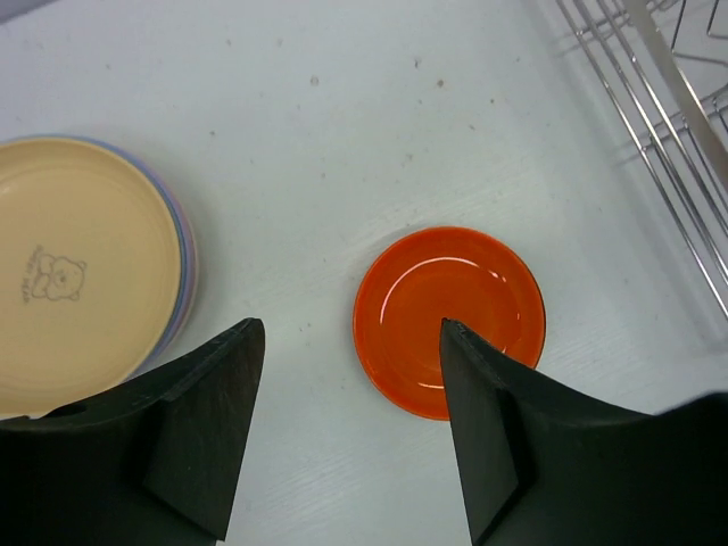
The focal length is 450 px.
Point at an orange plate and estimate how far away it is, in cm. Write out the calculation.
Position in the image: (456, 273)
Opposite edges: (363, 364), (527, 268)
Size in pixels = √((527 - 363)² + (364 - 268)²) = 190 px
True size ≈ 14.9 cm
Distance from the camera = focal length × true size / size in pixels = 450 × 14.9 / 190 = 35.3 cm
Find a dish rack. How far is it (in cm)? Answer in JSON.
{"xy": [680, 34], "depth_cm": 38.1}
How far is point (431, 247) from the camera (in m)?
0.355
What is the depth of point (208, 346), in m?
0.116
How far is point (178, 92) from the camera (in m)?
0.374
